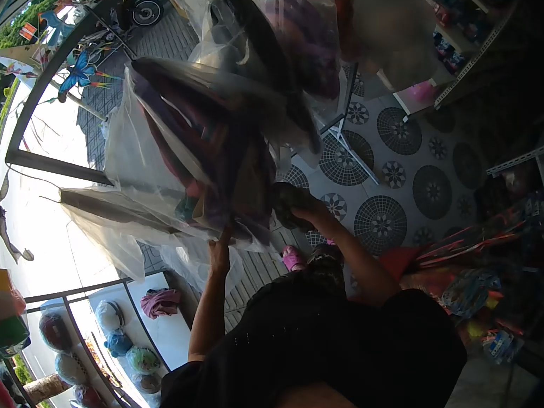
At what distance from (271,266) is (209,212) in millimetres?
1061

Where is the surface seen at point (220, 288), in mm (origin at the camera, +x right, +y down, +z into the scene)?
(-113, 187, 440)

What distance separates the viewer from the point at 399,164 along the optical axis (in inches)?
50.54

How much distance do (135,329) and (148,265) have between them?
74.7 centimetres

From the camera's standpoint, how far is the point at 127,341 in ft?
3.238

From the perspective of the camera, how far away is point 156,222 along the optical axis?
0.371 meters

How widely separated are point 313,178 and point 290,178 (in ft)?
0.466

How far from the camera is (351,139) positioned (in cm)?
132.6

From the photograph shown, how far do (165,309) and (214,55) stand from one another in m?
1.661

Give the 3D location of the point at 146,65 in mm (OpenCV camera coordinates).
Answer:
(-163, -184, 204)

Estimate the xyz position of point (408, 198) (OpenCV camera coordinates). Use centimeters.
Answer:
(92.2, -3.4, 124.4)

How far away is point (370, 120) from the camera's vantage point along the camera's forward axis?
133.1 cm

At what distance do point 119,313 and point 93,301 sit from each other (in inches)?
14.98

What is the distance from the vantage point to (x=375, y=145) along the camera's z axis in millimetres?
1314

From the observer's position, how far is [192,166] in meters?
0.343

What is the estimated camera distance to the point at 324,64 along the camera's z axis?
1.183ft

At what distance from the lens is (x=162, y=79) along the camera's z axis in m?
0.240
